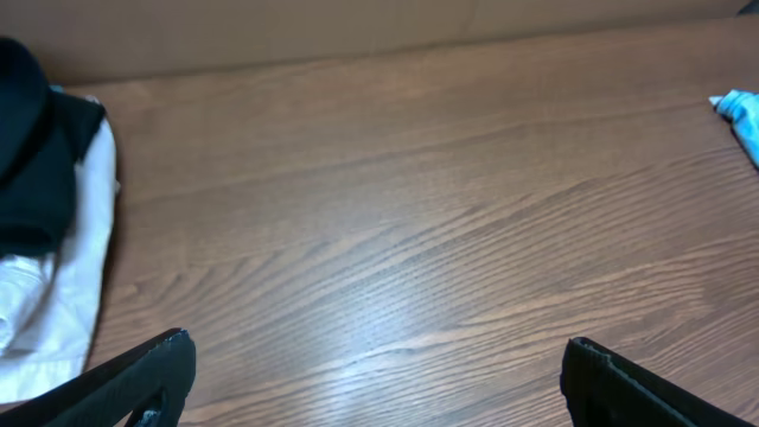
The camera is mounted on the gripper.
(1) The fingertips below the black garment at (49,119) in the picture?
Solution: yes
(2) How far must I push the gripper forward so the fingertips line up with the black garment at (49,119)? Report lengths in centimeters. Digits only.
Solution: 23.8
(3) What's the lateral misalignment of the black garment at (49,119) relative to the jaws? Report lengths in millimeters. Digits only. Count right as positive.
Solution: -267
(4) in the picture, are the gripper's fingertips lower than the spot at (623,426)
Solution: no
